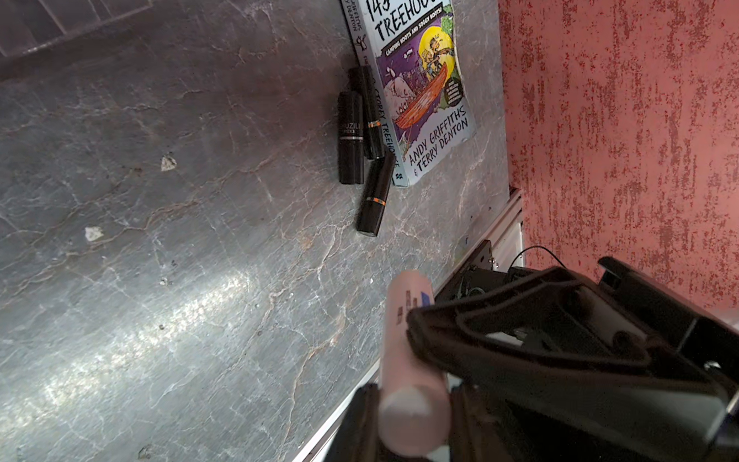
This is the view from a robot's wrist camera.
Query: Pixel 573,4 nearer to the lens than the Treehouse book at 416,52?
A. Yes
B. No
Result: B
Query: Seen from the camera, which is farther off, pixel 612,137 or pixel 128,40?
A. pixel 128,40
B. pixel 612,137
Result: B
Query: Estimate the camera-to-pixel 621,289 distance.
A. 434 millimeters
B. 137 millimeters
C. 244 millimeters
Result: B
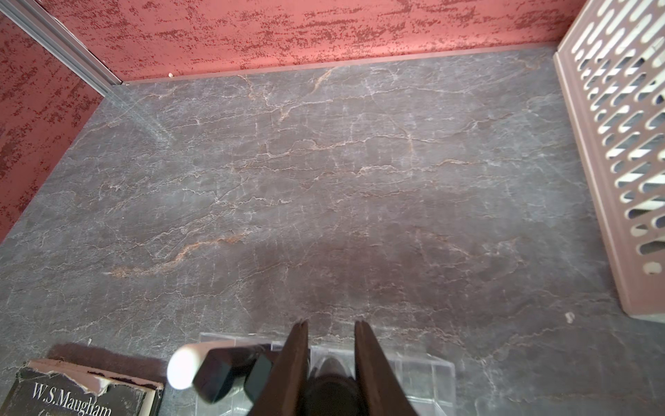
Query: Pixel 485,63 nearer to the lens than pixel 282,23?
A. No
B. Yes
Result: B
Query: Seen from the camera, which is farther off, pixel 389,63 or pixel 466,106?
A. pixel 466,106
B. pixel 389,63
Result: B
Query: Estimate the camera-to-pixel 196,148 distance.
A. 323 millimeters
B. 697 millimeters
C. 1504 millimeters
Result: A
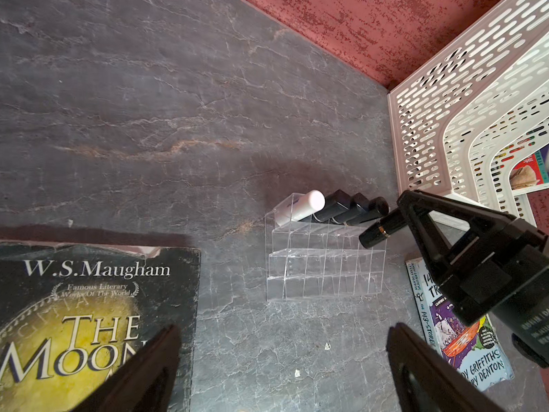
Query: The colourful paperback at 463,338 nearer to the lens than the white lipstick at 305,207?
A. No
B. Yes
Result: A
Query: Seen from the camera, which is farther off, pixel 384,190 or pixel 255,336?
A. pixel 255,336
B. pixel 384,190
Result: B
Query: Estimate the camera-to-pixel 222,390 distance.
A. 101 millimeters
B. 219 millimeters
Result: B
